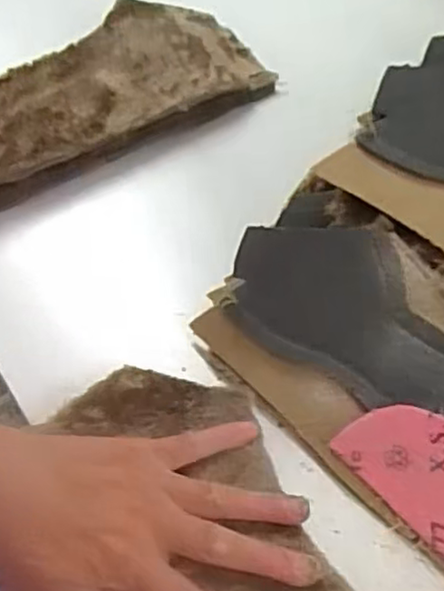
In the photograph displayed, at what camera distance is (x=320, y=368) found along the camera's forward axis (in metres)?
0.374

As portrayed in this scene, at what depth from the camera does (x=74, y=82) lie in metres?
0.544

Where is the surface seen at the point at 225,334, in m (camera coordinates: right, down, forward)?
(0.001, 0.025, 0.402)

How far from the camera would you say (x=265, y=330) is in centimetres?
38.9

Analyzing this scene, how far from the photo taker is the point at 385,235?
376 millimetres

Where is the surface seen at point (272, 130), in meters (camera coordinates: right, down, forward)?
(0.042, -0.137, 0.585)

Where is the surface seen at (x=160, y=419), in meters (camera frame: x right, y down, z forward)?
(-0.035, 0.072, 0.370)

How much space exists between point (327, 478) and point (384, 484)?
0.032 meters

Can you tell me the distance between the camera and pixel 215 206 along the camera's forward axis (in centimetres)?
53.6

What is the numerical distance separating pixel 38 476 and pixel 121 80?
1.155 feet

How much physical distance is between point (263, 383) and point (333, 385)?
0.140ft

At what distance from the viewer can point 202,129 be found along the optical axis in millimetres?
561

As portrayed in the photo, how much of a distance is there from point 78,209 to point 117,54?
0.144m

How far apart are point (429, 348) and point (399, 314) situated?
2.5 cm

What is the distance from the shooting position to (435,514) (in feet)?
1.093

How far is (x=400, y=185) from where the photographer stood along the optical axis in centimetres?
37.9

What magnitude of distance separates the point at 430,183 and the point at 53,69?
33.0 centimetres

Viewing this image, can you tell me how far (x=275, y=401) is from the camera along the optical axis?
1.264 feet
